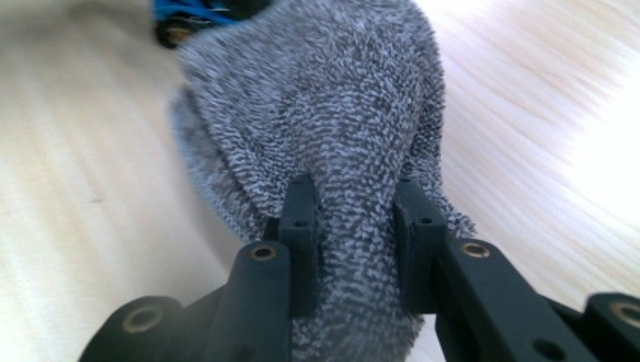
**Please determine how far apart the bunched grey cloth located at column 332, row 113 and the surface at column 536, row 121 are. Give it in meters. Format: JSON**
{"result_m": 0.161}

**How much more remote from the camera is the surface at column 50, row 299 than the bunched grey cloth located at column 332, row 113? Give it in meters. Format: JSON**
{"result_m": 0.039}

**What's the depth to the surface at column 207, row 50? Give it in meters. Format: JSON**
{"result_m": 0.132}

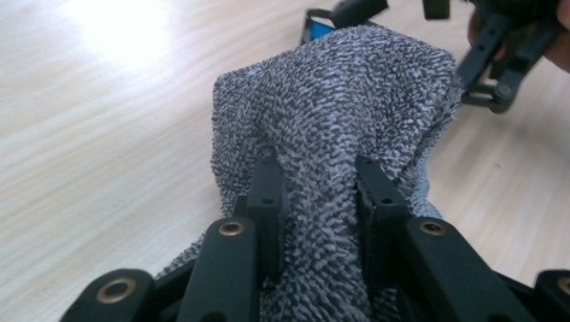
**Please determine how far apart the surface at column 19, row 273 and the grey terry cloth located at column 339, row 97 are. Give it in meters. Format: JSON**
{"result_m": 0.170}

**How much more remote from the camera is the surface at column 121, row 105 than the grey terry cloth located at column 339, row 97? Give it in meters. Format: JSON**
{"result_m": 0.120}

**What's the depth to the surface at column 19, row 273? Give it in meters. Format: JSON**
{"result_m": 0.146}

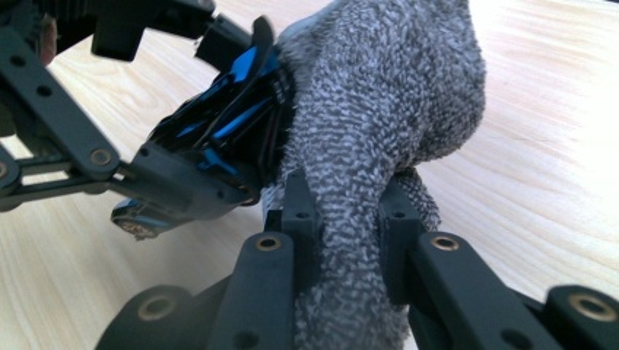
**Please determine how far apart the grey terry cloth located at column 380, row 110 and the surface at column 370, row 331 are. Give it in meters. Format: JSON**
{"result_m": 0.056}

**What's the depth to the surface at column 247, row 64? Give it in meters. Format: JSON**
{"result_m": 0.126}

